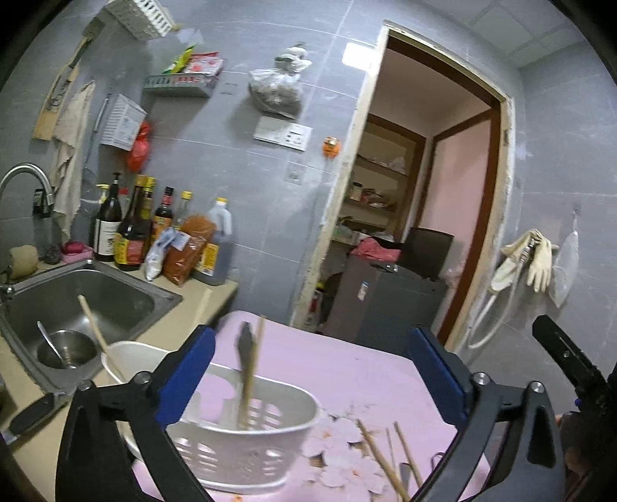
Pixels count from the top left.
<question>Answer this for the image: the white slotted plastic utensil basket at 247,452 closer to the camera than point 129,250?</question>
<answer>Yes.</answer>
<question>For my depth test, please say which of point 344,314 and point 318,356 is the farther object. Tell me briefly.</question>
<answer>Between point 344,314 and point 318,356, the object deeper in the scene is point 344,314.</answer>
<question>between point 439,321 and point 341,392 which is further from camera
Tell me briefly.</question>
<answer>Of the pair point 439,321 and point 341,392, the one farther out is point 439,321.</answer>
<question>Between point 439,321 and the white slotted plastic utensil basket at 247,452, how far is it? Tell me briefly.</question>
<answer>The 3D distance between the white slotted plastic utensil basket at 247,452 and point 439,321 comes to 1.356m.</answer>
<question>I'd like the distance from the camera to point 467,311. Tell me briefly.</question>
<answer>From where the picture was taken, point 467,311 is about 0.851m away.</answer>
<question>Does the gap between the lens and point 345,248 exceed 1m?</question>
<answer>Yes.</answer>
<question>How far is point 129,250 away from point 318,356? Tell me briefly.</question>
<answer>The real-world distance between point 129,250 and point 318,356 is approximately 0.559m.</answer>
